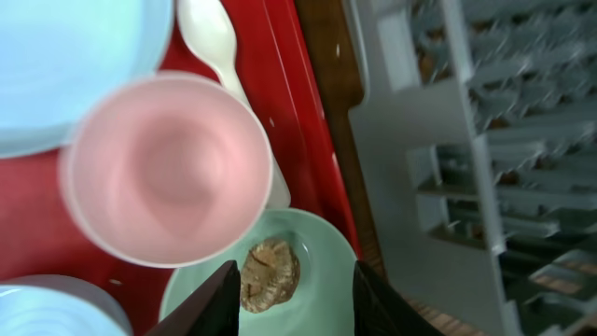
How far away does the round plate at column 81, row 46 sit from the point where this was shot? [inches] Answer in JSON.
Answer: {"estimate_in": 6.8}
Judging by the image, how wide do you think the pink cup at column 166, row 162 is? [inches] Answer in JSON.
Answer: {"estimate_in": 3.0}
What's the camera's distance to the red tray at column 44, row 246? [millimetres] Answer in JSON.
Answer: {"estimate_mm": 171}
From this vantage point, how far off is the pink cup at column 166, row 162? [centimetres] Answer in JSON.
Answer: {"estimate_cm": 18.5}
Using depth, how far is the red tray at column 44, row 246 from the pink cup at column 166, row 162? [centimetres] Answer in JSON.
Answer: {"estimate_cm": 8.2}
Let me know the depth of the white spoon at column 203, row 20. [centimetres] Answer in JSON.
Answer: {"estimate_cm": 18.8}
